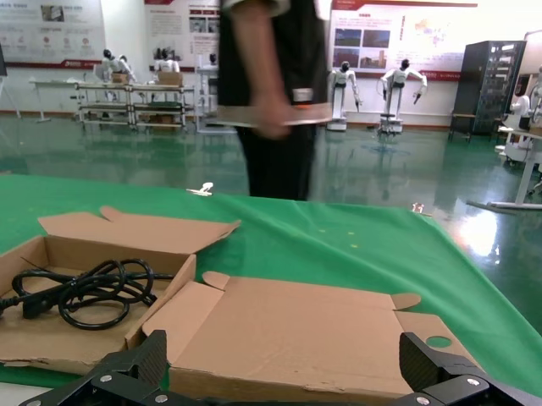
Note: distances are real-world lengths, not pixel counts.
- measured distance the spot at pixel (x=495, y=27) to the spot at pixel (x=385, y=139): 2.58 metres.
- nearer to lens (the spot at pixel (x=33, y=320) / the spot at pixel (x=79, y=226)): The spot at pixel (x=33, y=320).
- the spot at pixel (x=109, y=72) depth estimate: 5.61 metres.
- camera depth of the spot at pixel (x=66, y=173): 3.61 metres.
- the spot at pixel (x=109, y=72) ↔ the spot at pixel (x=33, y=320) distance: 6.24 metres.
